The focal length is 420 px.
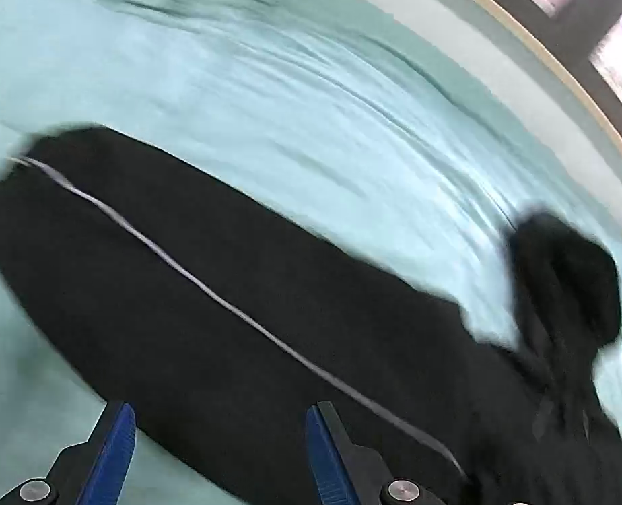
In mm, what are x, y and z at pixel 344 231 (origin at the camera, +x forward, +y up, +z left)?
(376, 19, -30)

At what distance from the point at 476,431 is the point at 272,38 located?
534mm

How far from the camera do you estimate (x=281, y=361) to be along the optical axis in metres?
0.243

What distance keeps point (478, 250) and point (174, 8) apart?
0.518 metres

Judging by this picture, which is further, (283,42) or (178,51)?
(283,42)

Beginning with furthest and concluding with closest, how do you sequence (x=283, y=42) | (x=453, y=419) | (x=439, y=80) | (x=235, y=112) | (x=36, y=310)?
(x=439, y=80)
(x=283, y=42)
(x=235, y=112)
(x=453, y=419)
(x=36, y=310)

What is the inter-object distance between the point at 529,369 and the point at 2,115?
0.573 meters

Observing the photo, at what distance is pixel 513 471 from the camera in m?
0.327

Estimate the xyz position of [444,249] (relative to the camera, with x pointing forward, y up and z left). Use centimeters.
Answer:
(46.3, 0.6, -15.5)

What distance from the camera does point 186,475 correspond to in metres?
0.200

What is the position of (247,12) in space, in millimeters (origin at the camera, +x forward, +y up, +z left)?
(558, 371, 79)

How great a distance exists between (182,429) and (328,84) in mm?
455

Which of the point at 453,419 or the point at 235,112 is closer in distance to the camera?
the point at 453,419

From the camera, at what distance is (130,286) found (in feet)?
0.718

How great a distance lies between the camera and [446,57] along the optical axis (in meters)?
0.741

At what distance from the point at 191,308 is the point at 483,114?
71.5cm

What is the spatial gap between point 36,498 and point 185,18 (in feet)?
1.883

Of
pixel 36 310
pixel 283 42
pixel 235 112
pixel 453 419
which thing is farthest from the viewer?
pixel 283 42

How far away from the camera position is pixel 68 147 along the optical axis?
24.9cm

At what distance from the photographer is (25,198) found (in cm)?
21.6

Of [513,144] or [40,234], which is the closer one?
[40,234]

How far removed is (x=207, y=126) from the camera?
0.366 meters

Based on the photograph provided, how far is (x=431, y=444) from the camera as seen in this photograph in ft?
0.914
